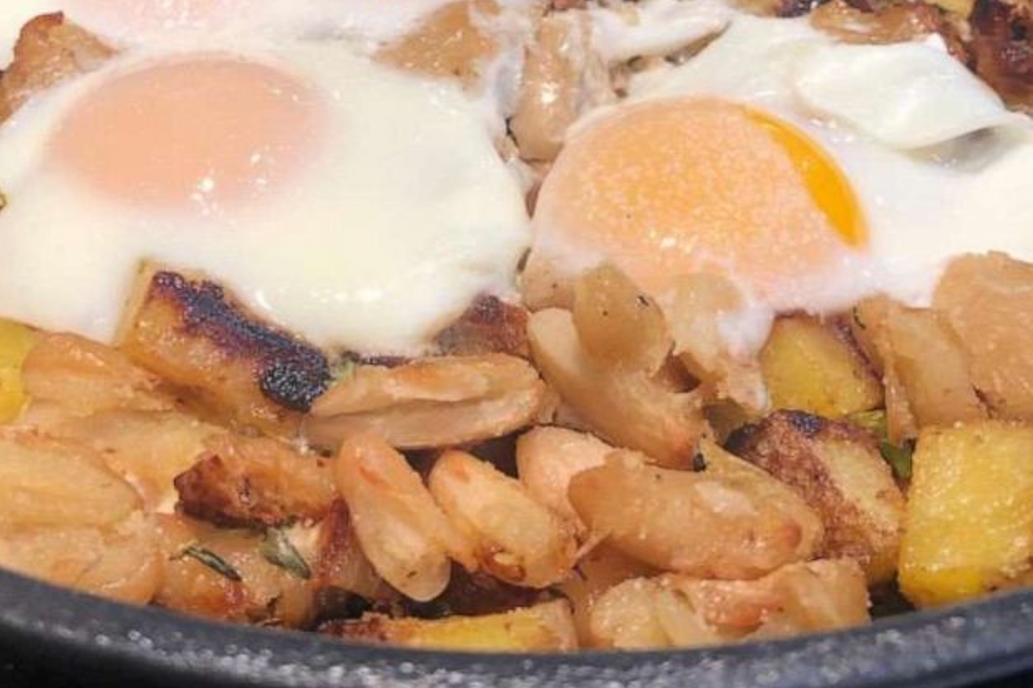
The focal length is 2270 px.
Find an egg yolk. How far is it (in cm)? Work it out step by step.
Pixel: (700, 194)
Edge pixels: (544, 184), (863, 214)
Size in the image = √((863 - 544)² + (214 - 184)²) = 320 px
True size ≈ 4.9 cm
Depth = focal length · true size / size in the image = 2270 · 4.9 / 320 = 34.8 cm
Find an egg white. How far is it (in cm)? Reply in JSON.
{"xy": [277, 252], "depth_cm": 33.7}
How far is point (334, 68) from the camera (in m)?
0.376
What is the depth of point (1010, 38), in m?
0.373
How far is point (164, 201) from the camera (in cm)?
34.3
